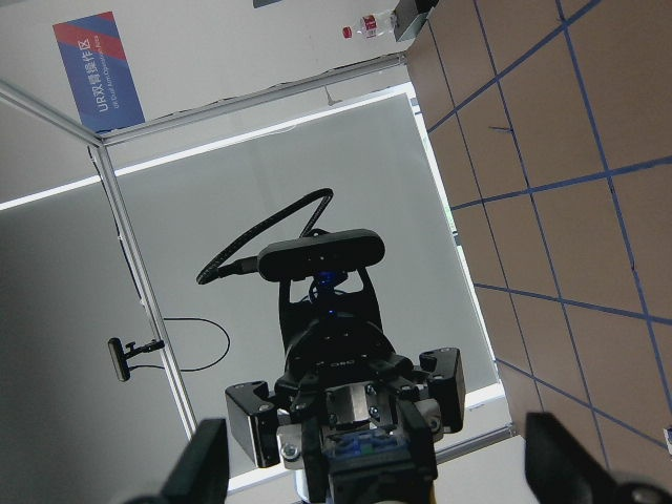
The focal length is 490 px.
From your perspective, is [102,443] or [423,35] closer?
[423,35]

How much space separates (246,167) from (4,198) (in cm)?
113.2

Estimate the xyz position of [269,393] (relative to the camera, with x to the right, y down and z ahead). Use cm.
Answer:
(-4.0, 8.2, 28.4)

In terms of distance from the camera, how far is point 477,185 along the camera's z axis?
124.3cm

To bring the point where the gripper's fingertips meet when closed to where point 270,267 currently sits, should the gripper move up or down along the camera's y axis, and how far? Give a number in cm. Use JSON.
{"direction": "up", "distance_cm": 4.8}

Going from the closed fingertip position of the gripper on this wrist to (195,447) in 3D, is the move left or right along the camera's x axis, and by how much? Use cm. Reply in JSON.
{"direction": "left", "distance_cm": 4.9}

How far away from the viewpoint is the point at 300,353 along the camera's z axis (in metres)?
0.31

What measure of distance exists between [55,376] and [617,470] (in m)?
2.34

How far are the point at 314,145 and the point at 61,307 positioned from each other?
1.44 metres

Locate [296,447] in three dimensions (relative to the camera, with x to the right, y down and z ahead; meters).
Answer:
(-0.020, 0.094, 0.234)

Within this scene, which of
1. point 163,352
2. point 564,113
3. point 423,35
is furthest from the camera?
point 163,352

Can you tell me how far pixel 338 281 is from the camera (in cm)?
33.2

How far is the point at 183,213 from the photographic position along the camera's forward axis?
7.792ft

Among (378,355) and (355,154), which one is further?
(355,154)

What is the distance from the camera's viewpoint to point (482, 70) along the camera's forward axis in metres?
1.04

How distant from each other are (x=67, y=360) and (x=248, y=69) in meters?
1.67

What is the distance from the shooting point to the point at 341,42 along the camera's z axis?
251.1 cm

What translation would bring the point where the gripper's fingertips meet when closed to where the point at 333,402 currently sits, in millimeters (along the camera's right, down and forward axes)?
(-14, 19, 88)

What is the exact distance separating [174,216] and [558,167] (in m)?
1.91

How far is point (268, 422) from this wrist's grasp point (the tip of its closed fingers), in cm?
10.3

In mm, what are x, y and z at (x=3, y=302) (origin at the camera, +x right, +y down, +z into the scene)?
(-1581, 240, 2297)

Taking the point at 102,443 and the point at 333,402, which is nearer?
the point at 333,402

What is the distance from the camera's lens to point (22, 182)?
2.29 metres

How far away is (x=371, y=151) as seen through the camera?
8.012 feet

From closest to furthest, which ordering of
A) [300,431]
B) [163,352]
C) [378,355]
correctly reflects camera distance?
[300,431] < [378,355] < [163,352]

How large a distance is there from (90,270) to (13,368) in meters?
0.59

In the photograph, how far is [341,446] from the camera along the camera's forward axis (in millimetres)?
200
